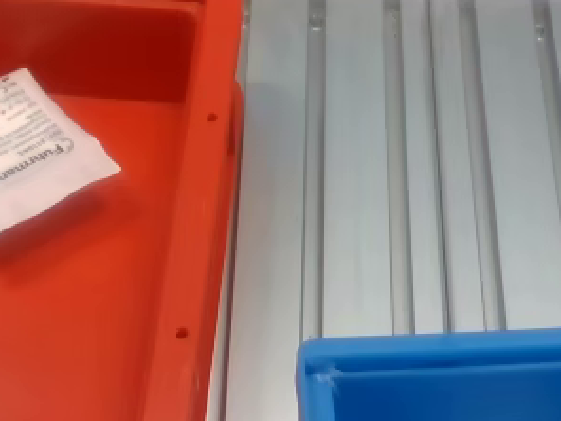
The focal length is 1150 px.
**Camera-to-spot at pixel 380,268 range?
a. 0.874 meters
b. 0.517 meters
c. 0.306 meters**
b

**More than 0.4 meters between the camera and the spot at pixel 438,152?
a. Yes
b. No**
a

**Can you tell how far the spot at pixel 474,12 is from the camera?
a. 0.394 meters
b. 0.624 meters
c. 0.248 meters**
b

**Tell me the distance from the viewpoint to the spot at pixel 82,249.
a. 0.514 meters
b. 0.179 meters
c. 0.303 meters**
a

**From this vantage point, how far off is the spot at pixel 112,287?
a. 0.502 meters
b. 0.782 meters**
a

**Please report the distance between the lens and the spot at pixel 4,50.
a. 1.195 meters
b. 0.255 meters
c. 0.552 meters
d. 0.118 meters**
c

